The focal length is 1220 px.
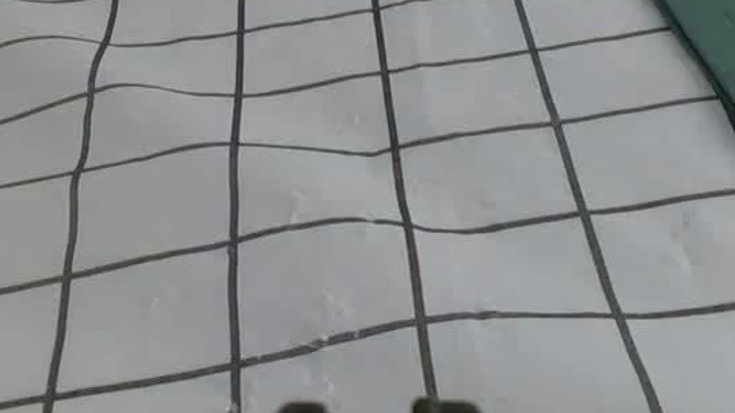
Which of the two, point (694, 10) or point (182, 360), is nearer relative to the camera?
point (182, 360)

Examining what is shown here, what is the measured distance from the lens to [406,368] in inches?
11.37

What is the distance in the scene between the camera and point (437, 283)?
12.14 inches

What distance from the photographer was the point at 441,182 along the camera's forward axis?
340 mm

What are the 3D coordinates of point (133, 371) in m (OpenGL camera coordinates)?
(-0.058, -0.041, -0.303)

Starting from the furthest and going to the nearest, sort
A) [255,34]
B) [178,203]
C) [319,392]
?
[255,34] > [178,203] > [319,392]

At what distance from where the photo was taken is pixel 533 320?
0.29 metres

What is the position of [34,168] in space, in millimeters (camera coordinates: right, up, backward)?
(-100, 11, -368)

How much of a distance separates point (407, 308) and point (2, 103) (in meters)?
0.17

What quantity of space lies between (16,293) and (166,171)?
0.184ft

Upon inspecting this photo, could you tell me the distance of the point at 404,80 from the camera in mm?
380

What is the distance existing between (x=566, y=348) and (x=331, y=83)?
13.4cm

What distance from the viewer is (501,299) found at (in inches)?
11.89

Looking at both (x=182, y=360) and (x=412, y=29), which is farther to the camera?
(x=412, y=29)

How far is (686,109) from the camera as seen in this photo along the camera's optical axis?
350 millimetres

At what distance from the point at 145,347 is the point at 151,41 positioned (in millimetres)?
144

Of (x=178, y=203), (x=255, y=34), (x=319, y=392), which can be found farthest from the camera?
(x=255, y=34)

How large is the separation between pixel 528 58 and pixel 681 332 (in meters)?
0.12

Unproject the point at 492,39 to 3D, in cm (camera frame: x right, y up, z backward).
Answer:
(4.0, 5.3, -39.0)

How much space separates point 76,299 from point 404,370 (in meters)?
0.09

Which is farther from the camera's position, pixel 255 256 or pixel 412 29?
pixel 412 29

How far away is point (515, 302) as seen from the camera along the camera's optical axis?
0.986ft

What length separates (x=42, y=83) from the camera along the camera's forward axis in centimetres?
40.2
